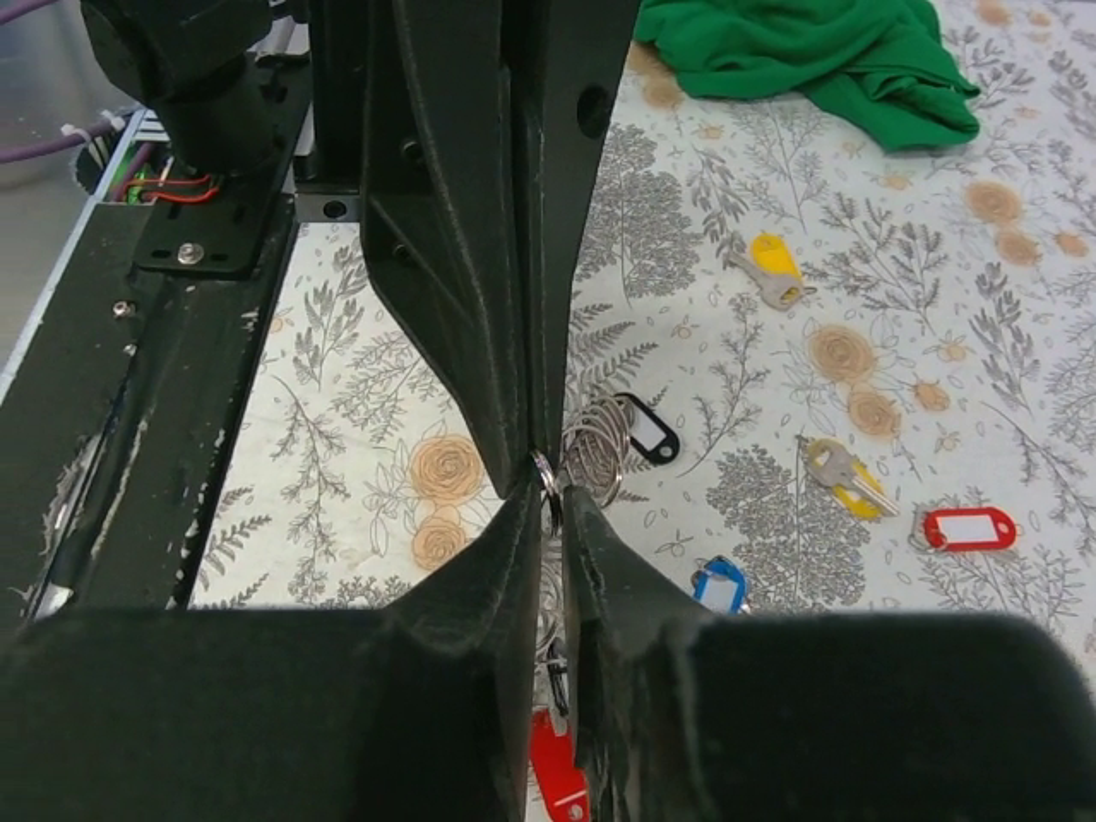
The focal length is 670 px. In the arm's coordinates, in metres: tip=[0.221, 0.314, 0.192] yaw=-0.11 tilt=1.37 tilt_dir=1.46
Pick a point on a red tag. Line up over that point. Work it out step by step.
Red tag: pixel (953, 530)
Where the gripper would land: (538, 646)
Gap right in the picture ≈ 0.212 m
Gap up in the picture ≈ 0.059 m
Picture right, in the arm's axes = (cos(yaw), sin(yaw)) = (cos(-0.11), sin(-0.11)) = (0.994, -0.110)
Picture up, in the arm's axes = (-sin(yaw), cos(yaw)) = (0.110, 0.994)
Move = gap right * picture right + gap up * picture up = 0.212 * (0.994, -0.110) + 0.059 * (0.110, 0.994) = (0.217, 0.035) m
Target = tip + move = (0.221, 0.314) + (0.217, 0.035) = (0.438, 0.349) m
Distance to move = sqrt(0.217^2 + 0.035^2) = 0.220 m
Lined up already (within 0.02 m)? 0.220 >= 0.02, so no
